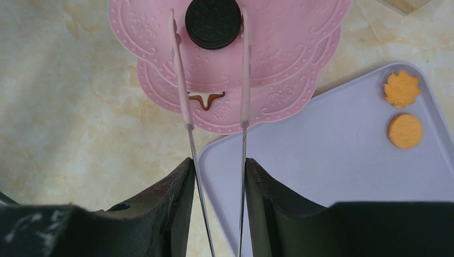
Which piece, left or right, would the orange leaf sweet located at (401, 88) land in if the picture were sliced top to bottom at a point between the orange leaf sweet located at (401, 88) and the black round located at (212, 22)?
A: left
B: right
B
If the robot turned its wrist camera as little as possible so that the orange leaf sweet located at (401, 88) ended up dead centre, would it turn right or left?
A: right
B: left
A
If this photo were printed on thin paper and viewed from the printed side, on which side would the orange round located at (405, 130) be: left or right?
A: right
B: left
A
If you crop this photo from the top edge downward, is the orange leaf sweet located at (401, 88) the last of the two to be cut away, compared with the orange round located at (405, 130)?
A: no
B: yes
A
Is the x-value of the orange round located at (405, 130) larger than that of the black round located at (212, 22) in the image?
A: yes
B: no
A
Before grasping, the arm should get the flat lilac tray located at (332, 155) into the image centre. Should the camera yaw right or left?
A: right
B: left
A
